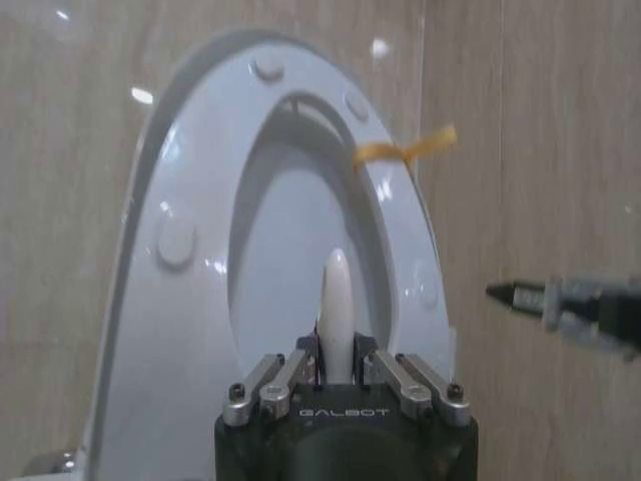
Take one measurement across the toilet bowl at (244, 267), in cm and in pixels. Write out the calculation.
Physical span ≈ 36.0 cm
Edges: (120, 244), (444, 305)
Span in pixels = √((444 − 120)² + (305 − 244)²) = 330 px
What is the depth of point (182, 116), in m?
0.33
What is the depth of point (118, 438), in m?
0.23
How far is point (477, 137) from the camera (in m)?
0.80
